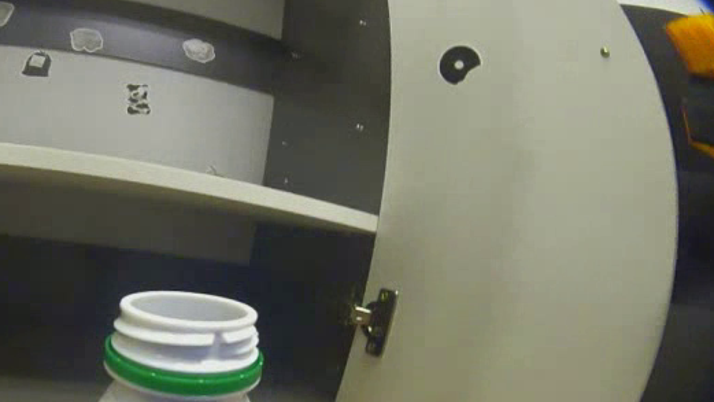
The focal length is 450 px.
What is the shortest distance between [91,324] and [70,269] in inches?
2.98

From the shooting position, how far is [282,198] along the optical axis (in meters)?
0.311

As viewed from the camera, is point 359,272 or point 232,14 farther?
point 232,14

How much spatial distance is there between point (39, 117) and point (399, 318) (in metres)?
0.456

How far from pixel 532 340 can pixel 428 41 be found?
0.911 feet

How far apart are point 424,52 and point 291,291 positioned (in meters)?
0.300

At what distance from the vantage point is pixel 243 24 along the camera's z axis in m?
0.596

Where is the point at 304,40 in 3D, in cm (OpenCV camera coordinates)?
(-4.8, -25.2, 57.8)

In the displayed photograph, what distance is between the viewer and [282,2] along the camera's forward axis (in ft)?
2.129

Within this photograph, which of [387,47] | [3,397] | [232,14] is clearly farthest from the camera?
[232,14]

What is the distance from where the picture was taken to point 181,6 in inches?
21.24

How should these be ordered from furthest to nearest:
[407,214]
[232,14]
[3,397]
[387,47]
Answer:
[232,14], [387,47], [407,214], [3,397]

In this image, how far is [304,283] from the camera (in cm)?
43.1

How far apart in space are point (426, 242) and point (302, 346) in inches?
7.07

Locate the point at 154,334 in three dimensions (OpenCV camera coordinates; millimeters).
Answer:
(-38, 28, 72)

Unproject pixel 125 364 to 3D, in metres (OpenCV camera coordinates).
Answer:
(-0.043, 0.036, 0.070)

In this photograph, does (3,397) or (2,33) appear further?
(2,33)

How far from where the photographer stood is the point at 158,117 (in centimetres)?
50.4

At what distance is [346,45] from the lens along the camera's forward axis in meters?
0.498

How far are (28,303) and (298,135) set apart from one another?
15.54 inches

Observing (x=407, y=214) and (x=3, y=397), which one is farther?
(x=407, y=214)

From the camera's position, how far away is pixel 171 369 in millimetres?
70

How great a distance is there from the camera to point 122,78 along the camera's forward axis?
477mm
